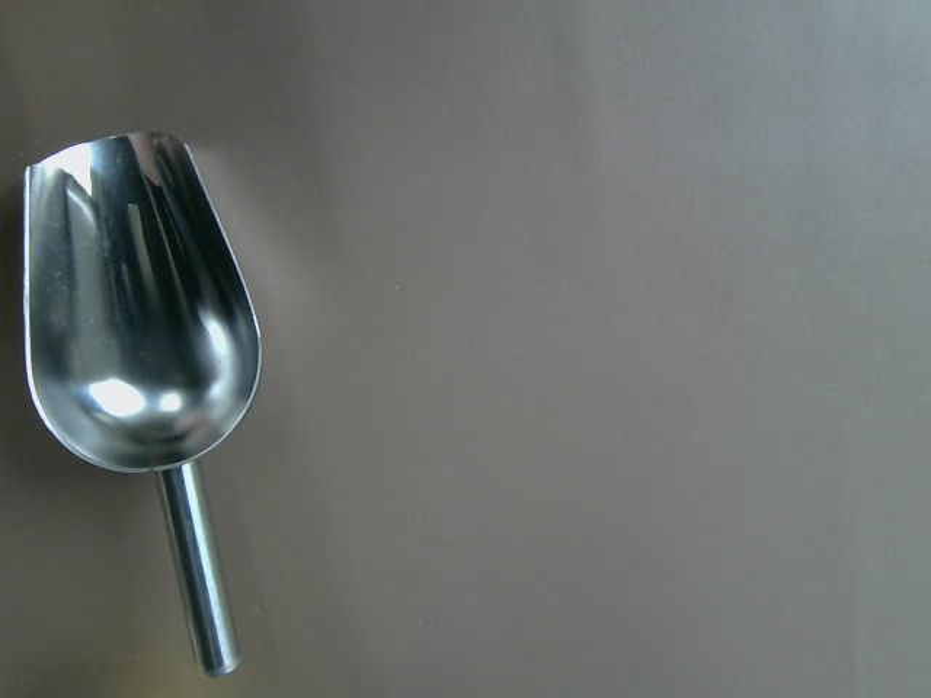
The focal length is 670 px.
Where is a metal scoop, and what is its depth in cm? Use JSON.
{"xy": [143, 352], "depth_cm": 30.8}
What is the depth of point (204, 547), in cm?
29.0
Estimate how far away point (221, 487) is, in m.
0.339
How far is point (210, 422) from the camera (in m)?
0.301
